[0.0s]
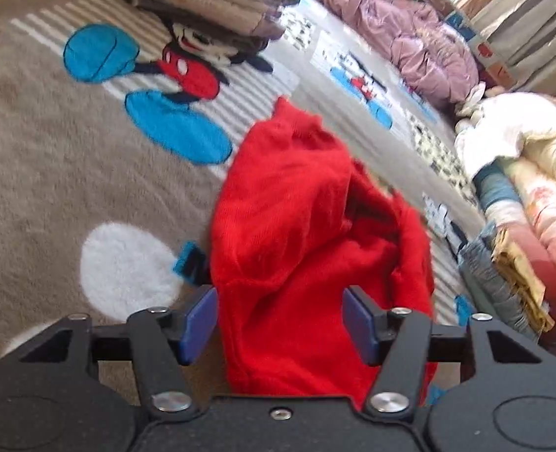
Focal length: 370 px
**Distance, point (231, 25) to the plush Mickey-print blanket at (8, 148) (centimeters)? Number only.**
37.2

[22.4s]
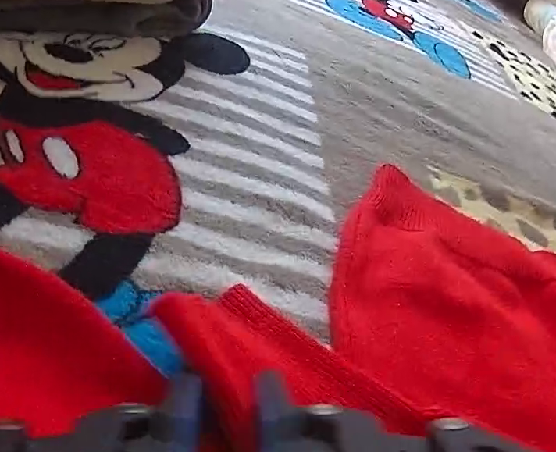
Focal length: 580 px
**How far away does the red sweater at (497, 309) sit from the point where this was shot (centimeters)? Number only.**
27.0

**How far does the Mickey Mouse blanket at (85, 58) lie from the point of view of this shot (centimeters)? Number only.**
30.5

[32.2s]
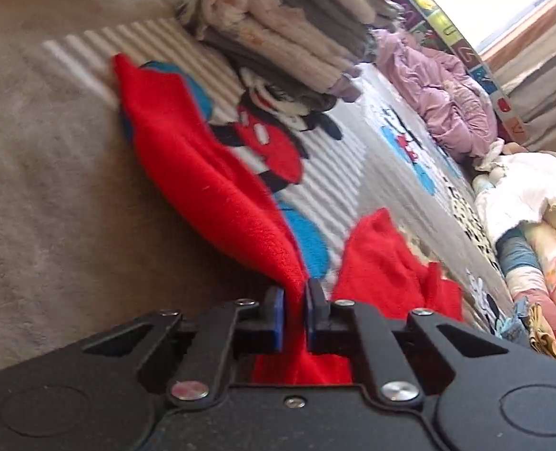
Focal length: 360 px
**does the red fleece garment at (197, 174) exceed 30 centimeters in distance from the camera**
No

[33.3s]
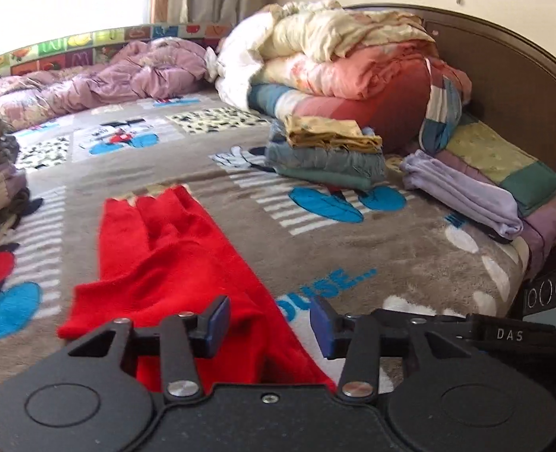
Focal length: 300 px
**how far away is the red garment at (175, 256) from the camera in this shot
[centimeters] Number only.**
26.4

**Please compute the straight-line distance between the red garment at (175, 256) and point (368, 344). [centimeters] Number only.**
22.4

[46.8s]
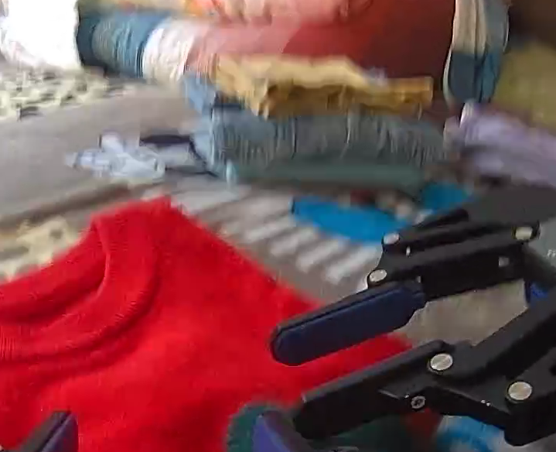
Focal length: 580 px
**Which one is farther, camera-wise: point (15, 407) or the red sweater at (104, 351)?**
red sweater at (104, 351)

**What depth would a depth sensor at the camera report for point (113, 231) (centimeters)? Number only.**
26.6

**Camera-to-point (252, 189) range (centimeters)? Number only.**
44.3

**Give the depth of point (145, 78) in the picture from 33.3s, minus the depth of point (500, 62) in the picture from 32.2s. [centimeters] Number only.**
-21.4

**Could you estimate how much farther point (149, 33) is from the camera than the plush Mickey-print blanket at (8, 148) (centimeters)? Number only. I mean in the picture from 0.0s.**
18.6

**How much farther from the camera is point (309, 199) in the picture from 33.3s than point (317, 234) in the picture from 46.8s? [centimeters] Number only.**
9.5

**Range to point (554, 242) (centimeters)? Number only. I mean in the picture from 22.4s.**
39.1

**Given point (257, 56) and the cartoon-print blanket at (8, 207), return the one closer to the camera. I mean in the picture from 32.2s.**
cartoon-print blanket at (8, 207)

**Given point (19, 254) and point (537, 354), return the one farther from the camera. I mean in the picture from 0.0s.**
point (19, 254)

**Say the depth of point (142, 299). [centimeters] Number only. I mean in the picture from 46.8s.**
23.3

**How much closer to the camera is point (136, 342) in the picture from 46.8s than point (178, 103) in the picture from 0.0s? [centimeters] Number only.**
12.7

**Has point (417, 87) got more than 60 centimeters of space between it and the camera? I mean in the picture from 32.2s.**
Yes

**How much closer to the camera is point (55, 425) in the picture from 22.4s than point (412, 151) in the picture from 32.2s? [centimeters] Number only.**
64.2

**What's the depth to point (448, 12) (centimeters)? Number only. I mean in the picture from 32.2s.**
137.4

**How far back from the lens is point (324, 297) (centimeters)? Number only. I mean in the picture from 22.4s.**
23.8

